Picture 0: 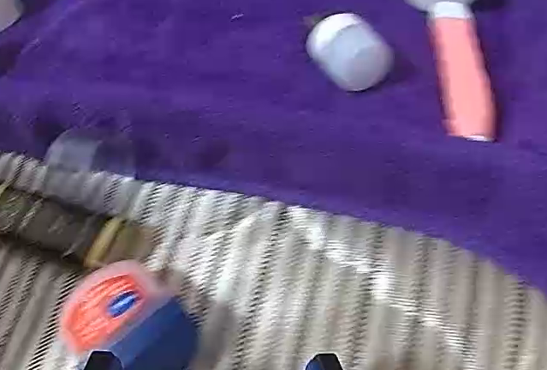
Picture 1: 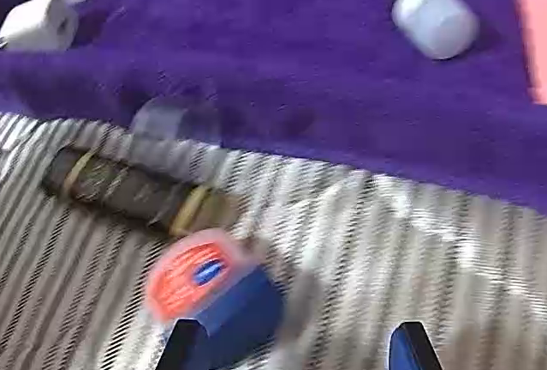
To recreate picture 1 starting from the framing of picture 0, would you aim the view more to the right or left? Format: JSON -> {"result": "left"}
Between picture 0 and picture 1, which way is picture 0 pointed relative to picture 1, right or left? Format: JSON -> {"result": "right"}
